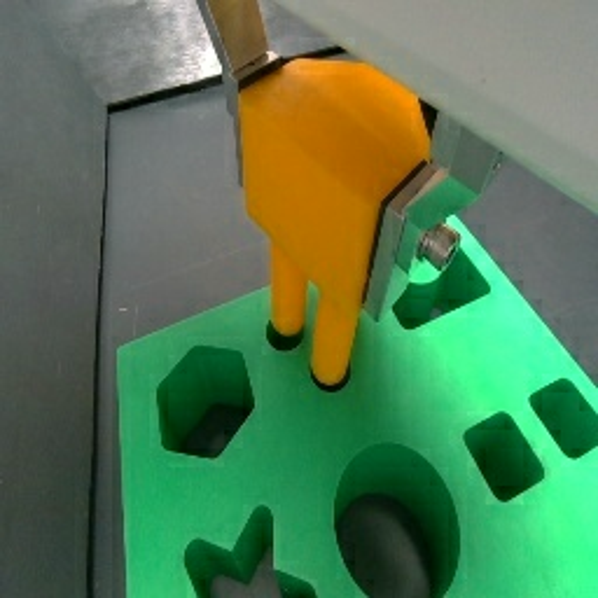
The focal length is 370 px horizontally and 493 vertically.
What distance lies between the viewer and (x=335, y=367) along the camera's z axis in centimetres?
17.9

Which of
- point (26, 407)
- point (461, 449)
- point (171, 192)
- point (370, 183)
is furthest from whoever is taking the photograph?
point (171, 192)

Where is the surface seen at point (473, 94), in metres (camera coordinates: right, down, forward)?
(0.035, -0.030, 0.070)

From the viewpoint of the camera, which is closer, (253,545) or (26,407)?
(253,545)

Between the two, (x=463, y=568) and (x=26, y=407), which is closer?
(x=463, y=568)

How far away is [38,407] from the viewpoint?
8.39 inches

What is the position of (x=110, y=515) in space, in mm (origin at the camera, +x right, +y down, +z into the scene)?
(-105, 93, 210)

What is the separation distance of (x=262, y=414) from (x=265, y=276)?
0.130 metres

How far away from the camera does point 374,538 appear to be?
0.644 feet

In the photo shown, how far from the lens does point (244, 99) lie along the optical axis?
13.3 centimetres

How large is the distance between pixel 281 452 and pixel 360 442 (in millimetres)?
38

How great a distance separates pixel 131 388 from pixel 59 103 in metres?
0.307

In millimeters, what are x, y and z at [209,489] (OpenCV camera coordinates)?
(-38, 65, 167)

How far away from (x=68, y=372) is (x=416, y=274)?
23.0cm

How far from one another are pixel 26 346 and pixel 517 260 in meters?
0.360

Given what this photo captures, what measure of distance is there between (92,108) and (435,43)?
45.9 cm

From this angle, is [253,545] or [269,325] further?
[269,325]

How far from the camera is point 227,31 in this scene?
0.126 meters

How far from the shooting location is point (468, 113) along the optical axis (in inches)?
2.84

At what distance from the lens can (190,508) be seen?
0.164 metres

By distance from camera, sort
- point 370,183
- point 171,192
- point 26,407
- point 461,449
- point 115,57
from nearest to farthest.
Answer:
point 370,183 → point 461,449 → point 26,407 → point 171,192 → point 115,57

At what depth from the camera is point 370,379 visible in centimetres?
19.1

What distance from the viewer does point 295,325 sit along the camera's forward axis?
0.643ft
